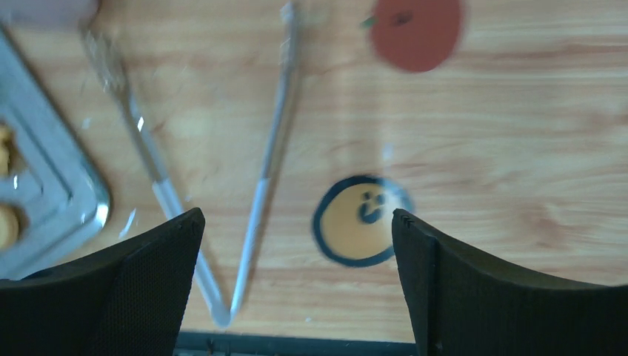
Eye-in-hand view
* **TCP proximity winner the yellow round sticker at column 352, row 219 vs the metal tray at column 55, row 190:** the yellow round sticker
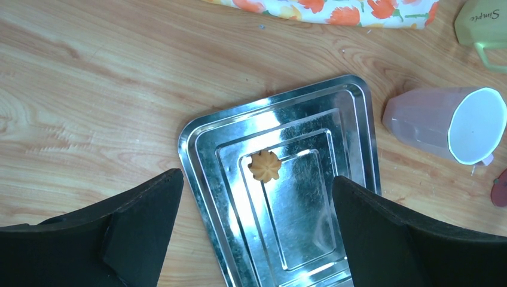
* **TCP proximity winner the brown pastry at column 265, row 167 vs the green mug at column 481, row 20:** the brown pastry
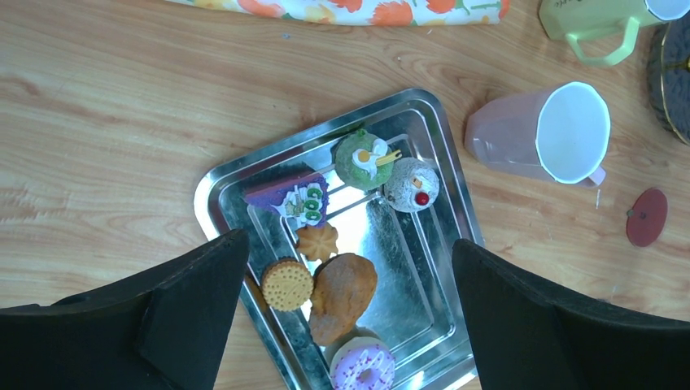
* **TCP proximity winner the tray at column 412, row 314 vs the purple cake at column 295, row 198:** the purple cake
